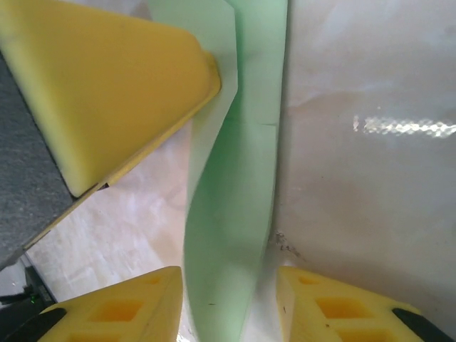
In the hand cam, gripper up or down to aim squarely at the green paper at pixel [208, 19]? up
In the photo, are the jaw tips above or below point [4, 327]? above
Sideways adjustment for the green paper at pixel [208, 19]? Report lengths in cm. left: 0.8
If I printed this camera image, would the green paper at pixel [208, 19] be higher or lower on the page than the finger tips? higher
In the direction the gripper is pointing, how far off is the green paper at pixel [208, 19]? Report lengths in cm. 5.1
